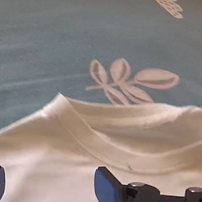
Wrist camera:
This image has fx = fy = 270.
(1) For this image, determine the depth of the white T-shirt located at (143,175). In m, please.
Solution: 0.229
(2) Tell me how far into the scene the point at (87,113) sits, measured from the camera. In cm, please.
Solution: 25.5
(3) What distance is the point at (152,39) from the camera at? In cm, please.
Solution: 38.5
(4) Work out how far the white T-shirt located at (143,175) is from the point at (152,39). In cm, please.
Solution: 22.1
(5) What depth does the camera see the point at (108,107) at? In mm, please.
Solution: 268
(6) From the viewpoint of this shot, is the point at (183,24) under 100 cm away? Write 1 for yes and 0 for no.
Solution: 1
